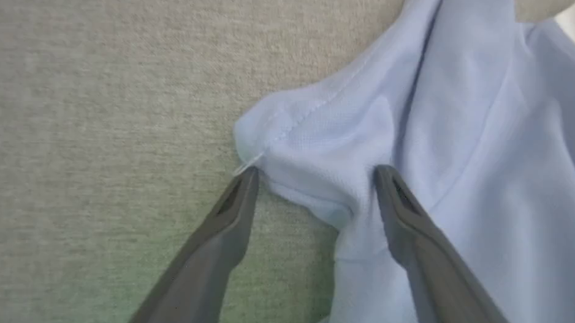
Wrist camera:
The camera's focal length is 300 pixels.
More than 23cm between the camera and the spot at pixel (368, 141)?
no
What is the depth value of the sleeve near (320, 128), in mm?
109mm
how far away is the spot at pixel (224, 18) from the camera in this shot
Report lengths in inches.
4.8in
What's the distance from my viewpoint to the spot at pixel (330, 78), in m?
0.119m
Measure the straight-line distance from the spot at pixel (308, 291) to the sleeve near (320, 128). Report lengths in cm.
5.9cm
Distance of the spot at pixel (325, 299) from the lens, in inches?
4.3in
